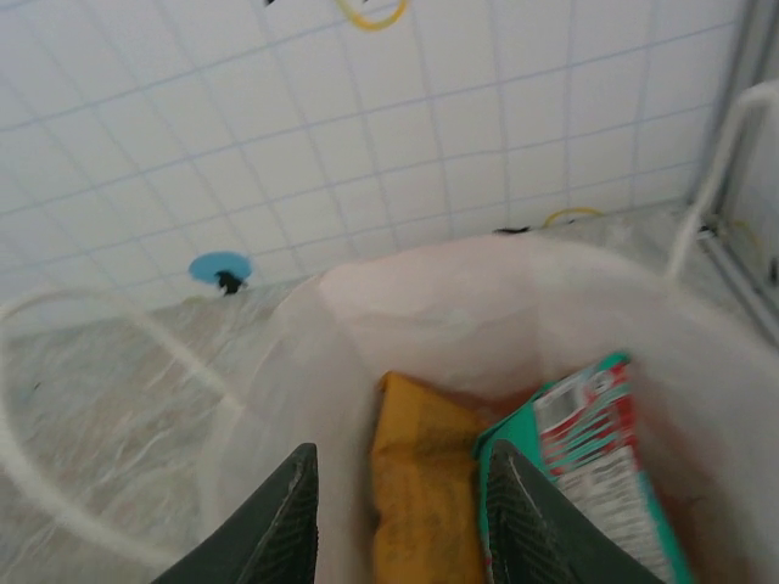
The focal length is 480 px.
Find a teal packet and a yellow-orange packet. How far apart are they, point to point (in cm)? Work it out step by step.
Teal packet: at (575, 428), depth ≈ 22.7 cm
Yellow-orange packet: at (426, 544), depth ≈ 24.9 cm
Difference across the image ≈ 9.7 cm
Depth difference = 24.9 - 22.7 = 2.2 cm
Total distance = sqrt(difference across the image^2 + depth difference^2) = sqrt(9.7^2 + 2.2^2) = 9.9 cm
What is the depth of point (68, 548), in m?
0.47
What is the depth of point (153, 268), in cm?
65.2
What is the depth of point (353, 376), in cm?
29.6
